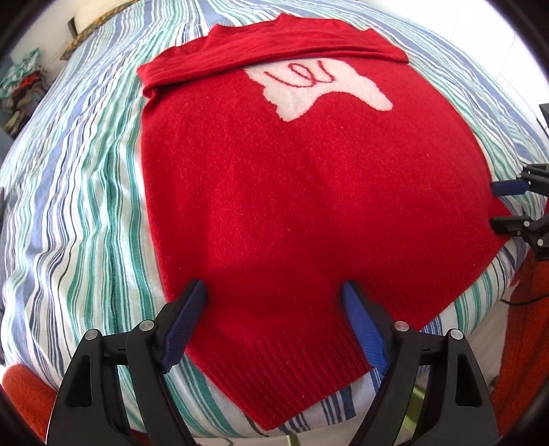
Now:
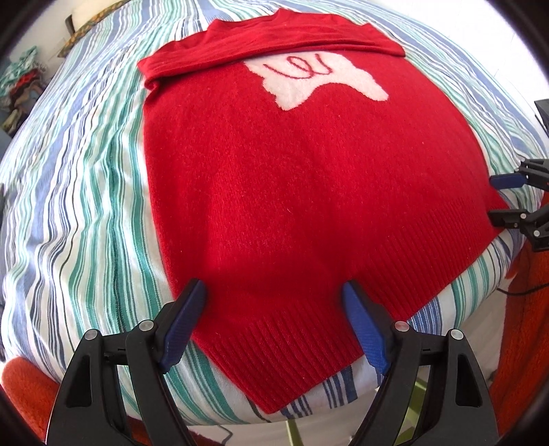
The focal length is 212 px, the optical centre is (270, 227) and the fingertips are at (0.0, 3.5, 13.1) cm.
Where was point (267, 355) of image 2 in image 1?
[267, 374]
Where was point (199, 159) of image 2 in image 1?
[197, 172]
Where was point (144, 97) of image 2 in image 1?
[143, 105]
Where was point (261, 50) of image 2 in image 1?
[262, 57]
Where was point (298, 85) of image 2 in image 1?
[299, 94]
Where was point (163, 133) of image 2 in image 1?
[161, 145]
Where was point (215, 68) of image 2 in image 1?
[215, 75]
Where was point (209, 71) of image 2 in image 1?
[209, 79]
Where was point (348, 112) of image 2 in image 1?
[351, 122]
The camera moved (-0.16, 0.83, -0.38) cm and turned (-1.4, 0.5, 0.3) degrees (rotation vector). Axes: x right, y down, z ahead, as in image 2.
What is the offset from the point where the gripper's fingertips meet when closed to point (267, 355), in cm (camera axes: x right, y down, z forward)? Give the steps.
In image 1: (267, 374)
Lens distortion: too large to triangulate
Estimated depth ≈ 9.9 cm
Right of the camera ≈ -0.1 cm
Down from the camera ≈ 6.9 cm
Offset = (right, down, depth) − fingertips = (-0.1, 6.9, 9.9) − (0.0, 3.5, 13.1) = (-0.1, 3.4, -3.2) cm
Between the fingers? no
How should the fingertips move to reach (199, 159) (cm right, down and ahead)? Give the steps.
In image 1: (197, 172)
Lens distortion: small
With the camera's turn undone = (197, 172) rotated by (1.4, -0.5, -0.3) degrees = (194, 167)
Parallax in y = 167 − 159 = 8 px, too small to triangulate
Estimated depth ≈ 14.2 cm
Right of the camera ≈ -5.1 cm
Down from the camera ≈ -5.0 cm
Offset = (right, down, depth) − fingertips = (-5.1, -5.0, 14.2) − (0.0, 3.5, 13.1) = (-5.1, -8.5, 1.1) cm
Between the fingers? no
